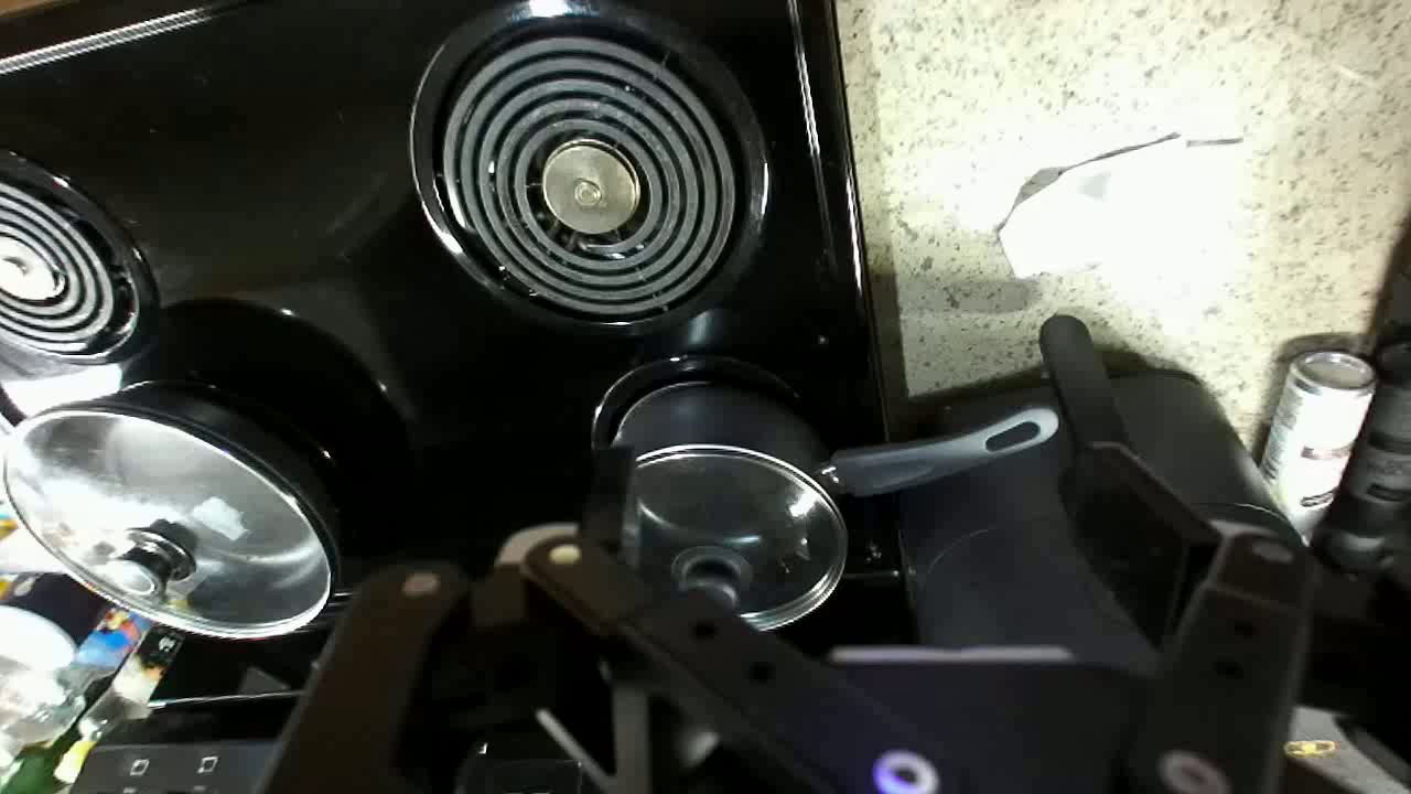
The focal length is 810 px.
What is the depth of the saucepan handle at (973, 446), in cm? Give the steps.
True size ~ 15.2 cm
Edges: (824, 481), (1057, 427)
Size in pixels = sqrt((1057 - 824)**2 + (481 - 427)**2) = 239 px
Depth = focal length * true size / size in pixels = 810 * 15.2 / 239 = 51.5 cm
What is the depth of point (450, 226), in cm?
54.7
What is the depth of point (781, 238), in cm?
53.5
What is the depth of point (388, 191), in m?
0.549
